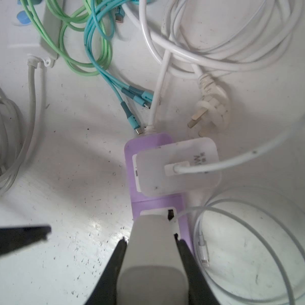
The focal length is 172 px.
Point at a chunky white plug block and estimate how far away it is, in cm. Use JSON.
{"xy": [151, 263], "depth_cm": 6.5}
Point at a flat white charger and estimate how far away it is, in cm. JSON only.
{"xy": [154, 172], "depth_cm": 10.7}
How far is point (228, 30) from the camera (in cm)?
18.3
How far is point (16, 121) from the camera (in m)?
0.227
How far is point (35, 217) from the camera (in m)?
0.216
